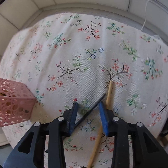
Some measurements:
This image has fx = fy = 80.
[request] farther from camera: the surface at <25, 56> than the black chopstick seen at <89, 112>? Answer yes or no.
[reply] yes
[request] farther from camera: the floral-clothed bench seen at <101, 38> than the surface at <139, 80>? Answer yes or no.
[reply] yes
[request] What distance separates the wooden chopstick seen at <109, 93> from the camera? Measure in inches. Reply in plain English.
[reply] The z-distance from the camera to the wooden chopstick seen at <109, 93> is 4.7 inches.
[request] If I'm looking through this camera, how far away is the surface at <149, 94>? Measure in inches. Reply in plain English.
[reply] Measured from the camera, the surface at <149, 94> is 4.0 inches away.
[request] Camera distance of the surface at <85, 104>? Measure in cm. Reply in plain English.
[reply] The surface at <85, 104> sits 12.3 centimetres from the camera.
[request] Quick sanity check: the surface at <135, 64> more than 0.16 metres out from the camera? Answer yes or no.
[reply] no
